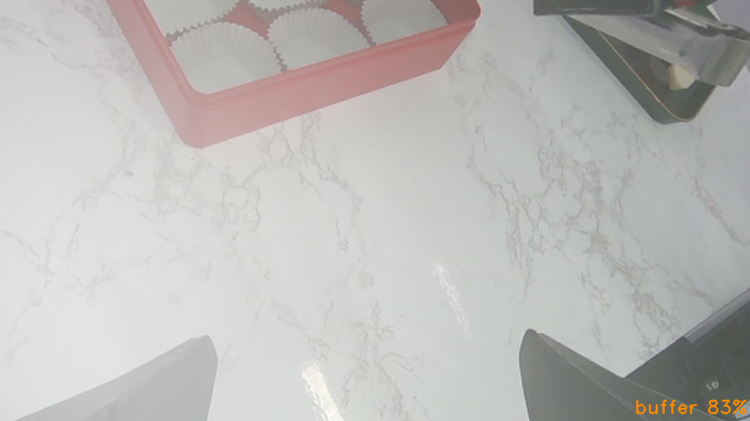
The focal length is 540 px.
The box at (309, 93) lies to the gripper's left.
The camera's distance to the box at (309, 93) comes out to 385 mm.
